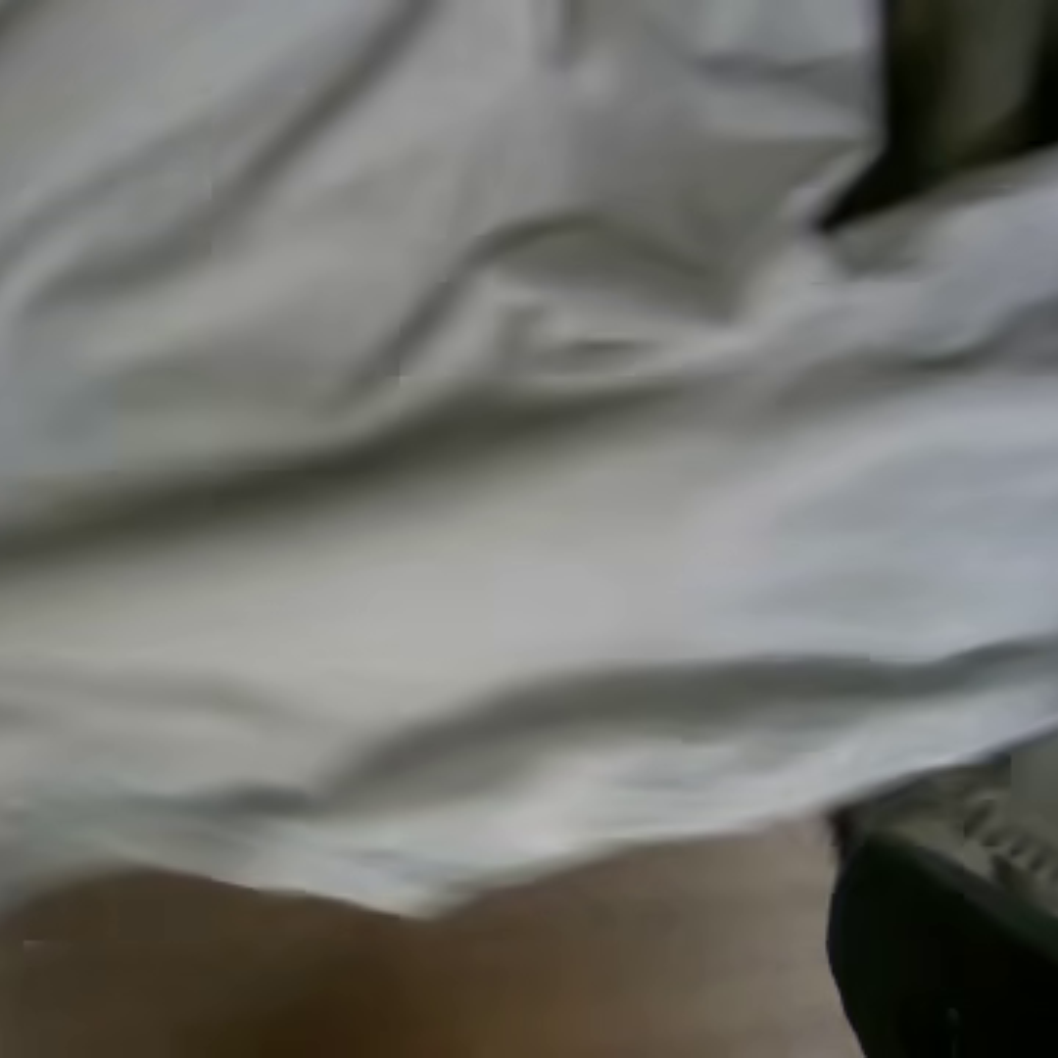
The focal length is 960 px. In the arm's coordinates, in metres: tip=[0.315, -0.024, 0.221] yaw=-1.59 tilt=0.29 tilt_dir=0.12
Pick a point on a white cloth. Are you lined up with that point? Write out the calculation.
White cloth: at (345, 501)
Where the gripper would land: (422, 533)
Error right in the image ≈ -0.026 m
Error up in the image ≈ 0.010 m
Image right, in the arm's axes = (cos(yaw), sin(yaw)) = (cos(-1.59), sin(-1.59)) = (-0.019, -1.000)
Image up, in the arm's axes = (-sin(yaw), cos(yaw)) = (1.000, -0.019)
Move = error right × image right + error up × image up = -0.026 × (-0.019, -1.000) + 0.010 × (1.000, -0.019) = (0.010, 0.026) m
Goal = tip + move = (0.315, -0.024) + (0.010, 0.026) = (0.325, 0.002) m
Distance to move = √(0.010² + 0.026²) = 0.028 m
Lined up (within 0.02 m)? 0.028 ≥ 0.02, so no
